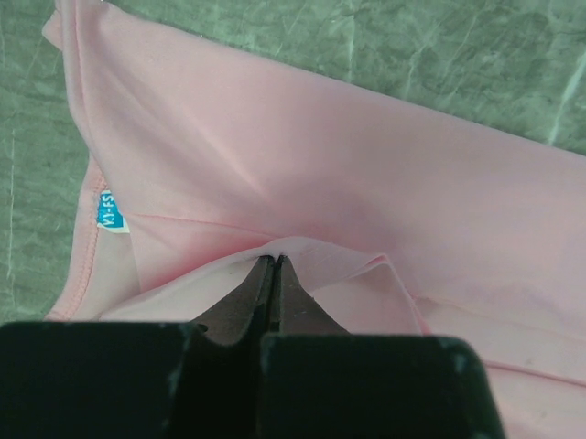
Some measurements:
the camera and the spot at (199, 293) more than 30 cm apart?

no

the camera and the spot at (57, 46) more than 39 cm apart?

no

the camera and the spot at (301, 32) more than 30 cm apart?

no

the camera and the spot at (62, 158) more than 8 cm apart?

yes

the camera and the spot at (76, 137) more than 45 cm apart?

no

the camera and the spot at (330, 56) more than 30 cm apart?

no

